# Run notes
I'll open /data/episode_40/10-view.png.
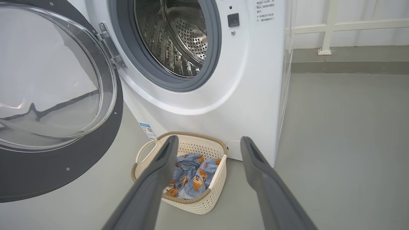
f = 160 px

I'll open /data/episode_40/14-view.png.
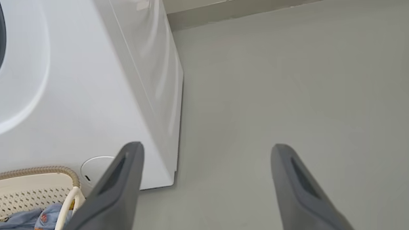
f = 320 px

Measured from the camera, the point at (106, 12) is 0.424 meters away.
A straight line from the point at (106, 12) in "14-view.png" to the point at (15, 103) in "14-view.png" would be 0.223 meters long.
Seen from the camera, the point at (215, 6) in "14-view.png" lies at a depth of 1.147 meters.
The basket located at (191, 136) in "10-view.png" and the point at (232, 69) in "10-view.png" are 0.297 meters apart.
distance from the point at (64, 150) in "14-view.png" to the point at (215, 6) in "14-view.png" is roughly 0.792 meters
